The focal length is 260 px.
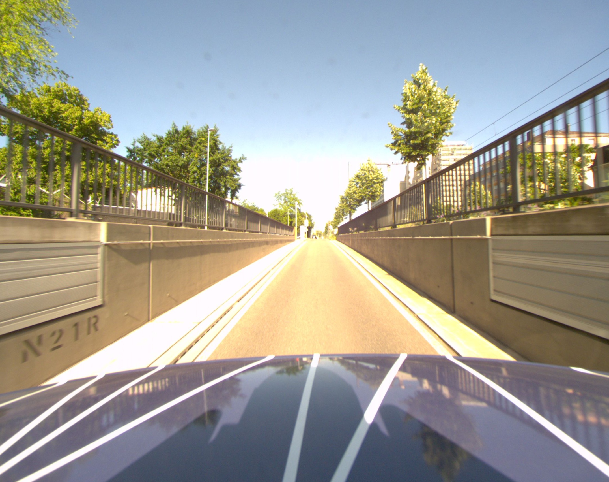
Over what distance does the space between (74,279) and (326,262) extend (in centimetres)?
897

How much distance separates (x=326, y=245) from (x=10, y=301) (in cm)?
1909

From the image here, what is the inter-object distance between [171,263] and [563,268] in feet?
18.0

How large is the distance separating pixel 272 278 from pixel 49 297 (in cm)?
576

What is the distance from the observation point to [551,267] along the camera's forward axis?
2259mm

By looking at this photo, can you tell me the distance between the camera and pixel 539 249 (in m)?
2.43

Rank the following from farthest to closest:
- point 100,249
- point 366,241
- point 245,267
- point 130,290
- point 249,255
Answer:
point 366,241 → point 249,255 → point 245,267 → point 130,290 → point 100,249

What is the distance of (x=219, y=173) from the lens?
37.0 m

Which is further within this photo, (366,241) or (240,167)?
(240,167)

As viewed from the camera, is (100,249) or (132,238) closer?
(100,249)

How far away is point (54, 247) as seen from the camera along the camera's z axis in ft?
9.45

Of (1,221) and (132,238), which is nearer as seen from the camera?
(1,221)

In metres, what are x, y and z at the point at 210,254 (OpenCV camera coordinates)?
(-2.36, 0.32, 6.65)

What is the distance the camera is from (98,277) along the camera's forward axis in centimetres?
336

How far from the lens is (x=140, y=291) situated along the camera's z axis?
411 centimetres

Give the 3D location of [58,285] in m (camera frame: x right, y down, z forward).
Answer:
(-2.59, 0.46, 2.89)

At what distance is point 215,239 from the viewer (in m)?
6.93

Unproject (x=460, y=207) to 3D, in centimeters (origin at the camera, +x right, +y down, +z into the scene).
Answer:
(260, -56, 414)

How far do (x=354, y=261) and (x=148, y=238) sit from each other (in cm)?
839

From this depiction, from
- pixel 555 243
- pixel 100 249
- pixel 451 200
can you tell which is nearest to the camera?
pixel 555 243

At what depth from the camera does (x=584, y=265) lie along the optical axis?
1.97m

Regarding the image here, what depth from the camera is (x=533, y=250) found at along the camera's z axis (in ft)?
8.20

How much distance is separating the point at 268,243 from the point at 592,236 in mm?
12853
